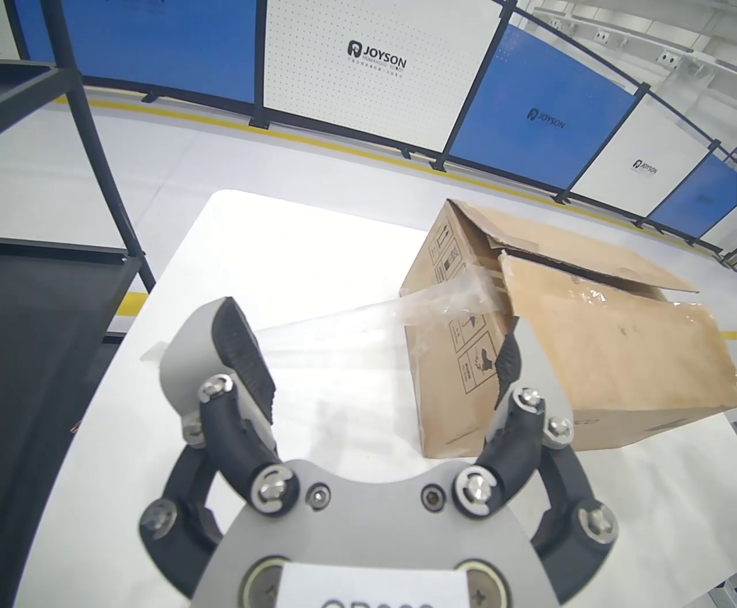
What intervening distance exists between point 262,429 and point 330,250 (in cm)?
38.6

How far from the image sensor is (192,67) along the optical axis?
5.552ft

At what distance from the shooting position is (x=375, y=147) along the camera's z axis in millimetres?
2266

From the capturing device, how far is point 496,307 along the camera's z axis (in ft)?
0.691

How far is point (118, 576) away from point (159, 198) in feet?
5.107

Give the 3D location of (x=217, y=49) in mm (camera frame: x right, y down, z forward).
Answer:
(-1013, -1632, 1638)

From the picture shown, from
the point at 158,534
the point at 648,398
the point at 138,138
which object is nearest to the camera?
the point at 158,534

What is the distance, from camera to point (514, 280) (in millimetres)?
208

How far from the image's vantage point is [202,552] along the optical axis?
60 millimetres

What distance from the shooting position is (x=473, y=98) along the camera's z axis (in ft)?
6.642

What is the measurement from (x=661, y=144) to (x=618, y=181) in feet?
1.583

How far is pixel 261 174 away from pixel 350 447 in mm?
1788

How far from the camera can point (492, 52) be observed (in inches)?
70.58

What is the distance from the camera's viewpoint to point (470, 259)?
0.826 feet

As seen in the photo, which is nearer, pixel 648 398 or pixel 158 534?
pixel 158 534

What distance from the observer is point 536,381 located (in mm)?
91

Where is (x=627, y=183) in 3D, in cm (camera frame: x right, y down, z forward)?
(263.4, -126.8, 269.1)

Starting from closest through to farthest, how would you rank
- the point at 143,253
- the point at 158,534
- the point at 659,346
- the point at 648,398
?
the point at 158,534, the point at 648,398, the point at 659,346, the point at 143,253

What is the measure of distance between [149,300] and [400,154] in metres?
2.448

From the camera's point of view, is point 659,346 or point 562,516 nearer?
point 562,516

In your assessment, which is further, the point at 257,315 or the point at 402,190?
the point at 402,190

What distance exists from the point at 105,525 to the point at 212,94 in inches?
98.95

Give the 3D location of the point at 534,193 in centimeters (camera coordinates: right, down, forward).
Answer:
(156.9, -109.9, 267.5)
